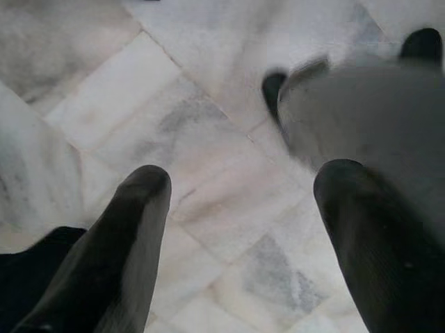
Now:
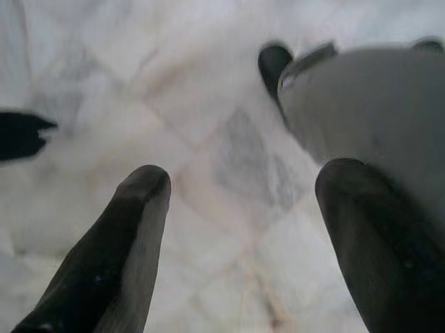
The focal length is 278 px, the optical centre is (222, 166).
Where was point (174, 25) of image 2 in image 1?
[212, 167]
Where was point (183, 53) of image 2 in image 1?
[219, 188]
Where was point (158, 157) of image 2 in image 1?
[194, 268]
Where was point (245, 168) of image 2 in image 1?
[272, 280]
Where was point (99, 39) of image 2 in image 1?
hidden
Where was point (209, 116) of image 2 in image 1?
[241, 238]
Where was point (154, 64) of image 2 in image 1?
[193, 197]
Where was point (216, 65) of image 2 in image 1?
[248, 199]
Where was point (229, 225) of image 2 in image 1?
[256, 323]
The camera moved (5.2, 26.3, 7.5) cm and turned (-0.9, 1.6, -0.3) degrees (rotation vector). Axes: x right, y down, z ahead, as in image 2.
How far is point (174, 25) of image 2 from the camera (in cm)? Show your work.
In image 1: (212, 167)
Lens distortion: small
Corrected for the turn = (212, 167) rotated by (0.9, -1.6, 0.3) degrees = (204, 163)
Shift in y = 163 - 25 = 138 px
Pixels from centre = 163 - 166 = -3 px
Depth = (focal length * move down - pixels from centre * move ahead) / shift = (278 * 26.3 - (-3) * 7.5) / 138 = (7311.4 - (-22.5)) / 138 = 7333.9 / 138 = 53.1 cm
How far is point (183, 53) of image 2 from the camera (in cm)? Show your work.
In image 1: (219, 188)
Lens distortion: small
Corrected for the turn = (219, 188) rotated by (0.9, -1.6, 0.3) degrees = (211, 184)
Shift in y = 184 - 53 = 131 px
Pixels from centre = 184 - 166 = 18 px
Depth = (focal length * move down - pixels from centre * move ahead) / shift = (278 * 26.3 - 18 * 7.5) / 131 = (7311.4 - 135) / 131 = 7176.4 / 131 = 54.8 cm
